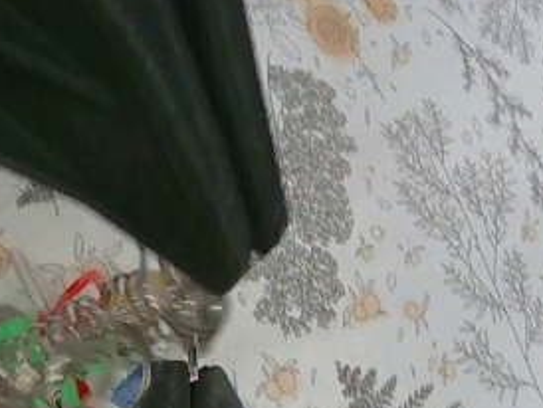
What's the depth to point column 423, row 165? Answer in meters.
0.408
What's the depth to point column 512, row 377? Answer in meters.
0.393
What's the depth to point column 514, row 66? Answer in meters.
0.465
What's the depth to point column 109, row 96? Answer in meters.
0.112
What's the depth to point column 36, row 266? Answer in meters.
0.294
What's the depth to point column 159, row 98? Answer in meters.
0.108
